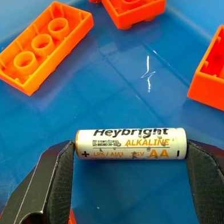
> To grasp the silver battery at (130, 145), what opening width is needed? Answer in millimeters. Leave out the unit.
14
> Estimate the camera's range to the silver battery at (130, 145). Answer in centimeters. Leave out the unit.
10.1
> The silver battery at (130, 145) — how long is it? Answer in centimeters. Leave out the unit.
4.8
